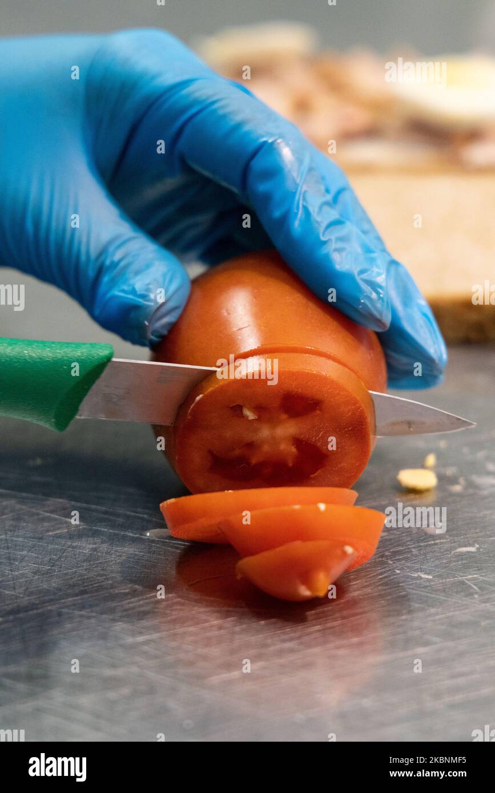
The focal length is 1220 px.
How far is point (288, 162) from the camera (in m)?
0.365
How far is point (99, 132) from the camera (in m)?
0.408
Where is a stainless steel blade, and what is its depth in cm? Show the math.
Location: (176, 383)
Opposite edges: (91, 389), (474, 424)
Size in the image = √((474 − 91)² + (424 − 389)²) = 385 px
Real size ≈ 11.1 cm
Distance = focal length × real size ÷ size in the image = 1220 × 11.1 ÷ 385 = 35.2 cm
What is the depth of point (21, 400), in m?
0.340
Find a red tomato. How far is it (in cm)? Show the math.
Location: (272, 409)
Opposite edges: (238, 259), (298, 483)
Size in the image = √((298 − 238)² + (483 − 259)²) = 232 px
Real size ≈ 6.4 cm
Distance = focal length × real size ÷ size in the image = 1220 × 6.4 ÷ 232 = 33.7 cm
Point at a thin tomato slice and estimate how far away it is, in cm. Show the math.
Location: (236, 502)
Opposite edges: (165, 518), (354, 490)
Size in the image = √((354 − 165)² + (518 − 490)²) = 191 px
Real size ≈ 5.1 cm
Distance = focal length × real size ÷ size in the image = 1220 × 5.1 ÷ 191 = 32.6 cm
